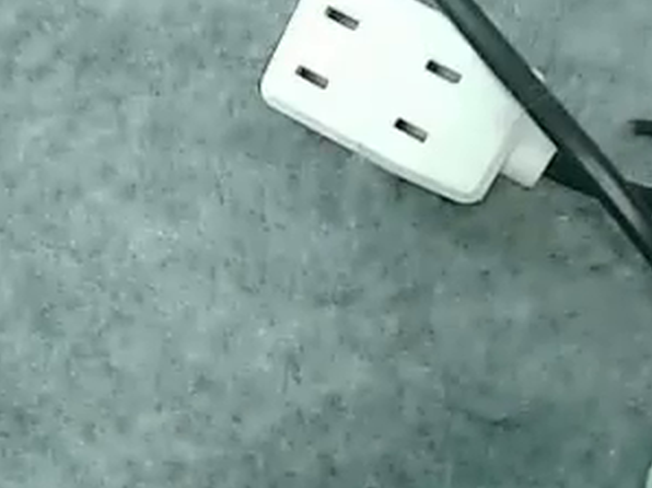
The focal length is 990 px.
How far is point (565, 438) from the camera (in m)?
0.19
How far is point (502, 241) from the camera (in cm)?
20.3
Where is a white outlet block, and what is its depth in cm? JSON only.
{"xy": [370, 68], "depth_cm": 18.7}
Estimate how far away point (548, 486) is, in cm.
18.7
